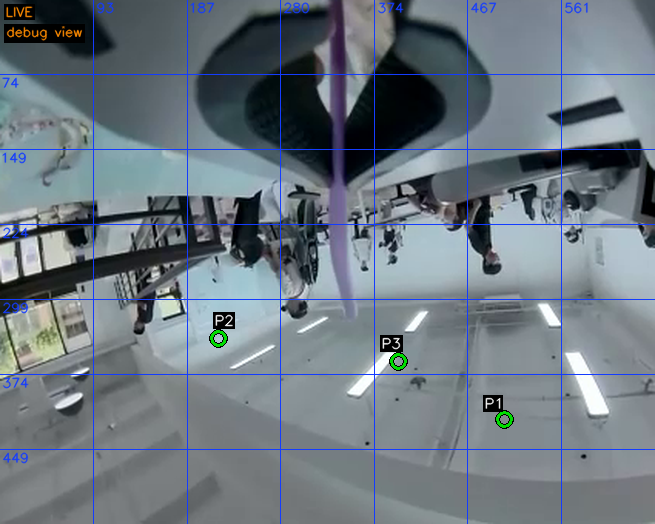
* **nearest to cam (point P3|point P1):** point P1
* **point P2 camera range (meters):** 5.1
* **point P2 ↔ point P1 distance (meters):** 5.8
